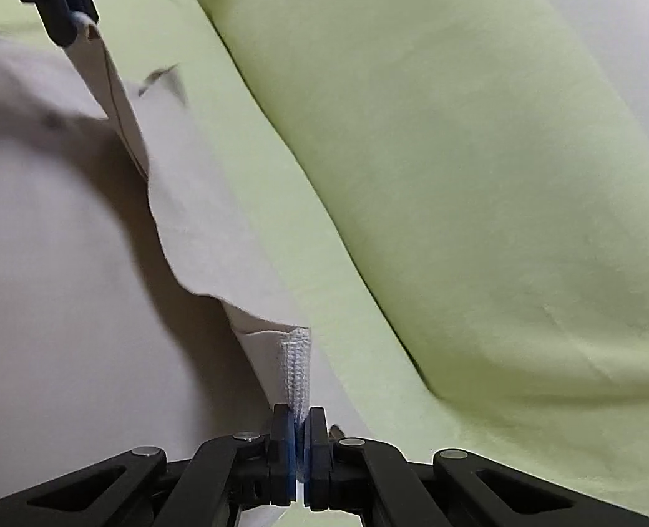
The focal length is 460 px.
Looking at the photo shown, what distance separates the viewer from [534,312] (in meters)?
0.534

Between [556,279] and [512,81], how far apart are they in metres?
0.255

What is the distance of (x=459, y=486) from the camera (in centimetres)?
7.4

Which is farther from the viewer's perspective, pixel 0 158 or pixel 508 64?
pixel 508 64

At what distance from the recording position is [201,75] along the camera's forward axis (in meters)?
0.544

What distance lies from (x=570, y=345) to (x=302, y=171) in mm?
424

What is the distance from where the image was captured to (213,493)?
7.0cm

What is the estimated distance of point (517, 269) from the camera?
54.0cm

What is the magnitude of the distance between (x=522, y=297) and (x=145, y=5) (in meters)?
0.617

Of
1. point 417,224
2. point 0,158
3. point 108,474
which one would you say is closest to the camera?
point 108,474

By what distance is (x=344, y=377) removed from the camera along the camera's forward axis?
0.447 meters

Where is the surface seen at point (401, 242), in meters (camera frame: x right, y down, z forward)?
(0.098, -0.027, 0.590)

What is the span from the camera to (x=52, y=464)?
0.171 meters

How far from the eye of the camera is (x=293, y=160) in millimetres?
636

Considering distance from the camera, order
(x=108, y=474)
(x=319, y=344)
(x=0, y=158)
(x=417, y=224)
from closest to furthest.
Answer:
(x=108, y=474) → (x=0, y=158) → (x=319, y=344) → (x=417, y=224)

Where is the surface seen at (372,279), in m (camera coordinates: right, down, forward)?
(0.063, 0.021, 0.615)

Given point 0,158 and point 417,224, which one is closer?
point 0,158

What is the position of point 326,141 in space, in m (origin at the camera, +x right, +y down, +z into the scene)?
(0.004, -0.166, 0.618)

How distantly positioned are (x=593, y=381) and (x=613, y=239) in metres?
0.179

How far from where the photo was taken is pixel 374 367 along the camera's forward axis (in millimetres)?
521

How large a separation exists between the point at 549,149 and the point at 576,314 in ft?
0.676

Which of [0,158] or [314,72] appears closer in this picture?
[0,158]

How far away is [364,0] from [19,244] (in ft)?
1.865
